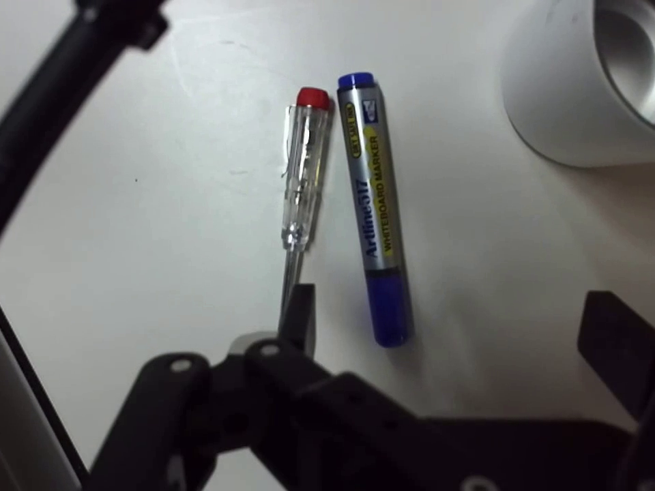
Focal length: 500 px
Query: is pixel (618,391) nearer to camera compared to pixel (432,296)
Options: No | Yes
Result: Yes
Query: I'd like the distance from the camera to pixel (645,188).
Options: 0.236 m | 0.490 m
Result: 0.236 m
Query: What's the depth to pixel (365,305)?
Options: 0.257 m | 0.457 m | 0.811 m
Result: 0.257 m
Query: What's the distance to pixel (250,92) from the camera position?
Options: 0.248 m | 0.165 m
Result: 0.248 m
Query: how far between pixel (112,349) and pixel (618,391)
Options: 0.239 m | 0.435 m
Result: 0.239 m
